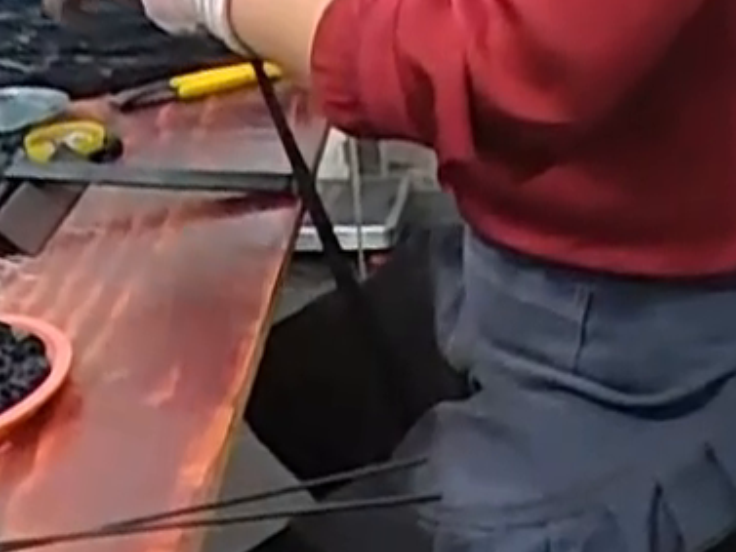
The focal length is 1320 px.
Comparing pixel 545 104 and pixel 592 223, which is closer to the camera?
pixel 545 104

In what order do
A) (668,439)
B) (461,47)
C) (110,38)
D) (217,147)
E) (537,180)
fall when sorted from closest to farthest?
(461,47) → (537,180) → (668,439) → (217,147) → (110,38)

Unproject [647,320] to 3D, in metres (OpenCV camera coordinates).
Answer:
(0.176, 0.029, 0.846)

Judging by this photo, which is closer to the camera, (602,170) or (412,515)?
(602,170)

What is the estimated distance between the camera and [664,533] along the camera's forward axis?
32.89 inches

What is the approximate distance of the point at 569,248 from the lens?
844mm

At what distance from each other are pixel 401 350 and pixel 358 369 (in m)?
0.04

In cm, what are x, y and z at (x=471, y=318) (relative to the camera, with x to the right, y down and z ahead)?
(7.5, 3.2, 97.0)

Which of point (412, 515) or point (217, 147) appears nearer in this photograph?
point (412, 515)

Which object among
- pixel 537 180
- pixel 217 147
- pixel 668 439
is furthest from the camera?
pixel 217 147

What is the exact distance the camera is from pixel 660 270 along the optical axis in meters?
0.83

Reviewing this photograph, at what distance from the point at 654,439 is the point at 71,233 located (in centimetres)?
41.4

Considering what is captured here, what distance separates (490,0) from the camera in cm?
67.2

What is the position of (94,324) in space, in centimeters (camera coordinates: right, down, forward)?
(-15.6, 2.8, 74.6)

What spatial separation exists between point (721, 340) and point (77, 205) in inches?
17.68

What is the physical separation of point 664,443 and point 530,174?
0.707 ft

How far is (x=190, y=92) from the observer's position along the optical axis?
3.947ft

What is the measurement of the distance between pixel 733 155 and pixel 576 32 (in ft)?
0.49

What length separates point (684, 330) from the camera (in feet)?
2.76

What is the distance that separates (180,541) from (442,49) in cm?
28.2

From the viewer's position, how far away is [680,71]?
749 millimetres

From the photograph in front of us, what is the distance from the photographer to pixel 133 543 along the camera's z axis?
21.52 inches

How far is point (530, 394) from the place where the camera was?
2.923 feet
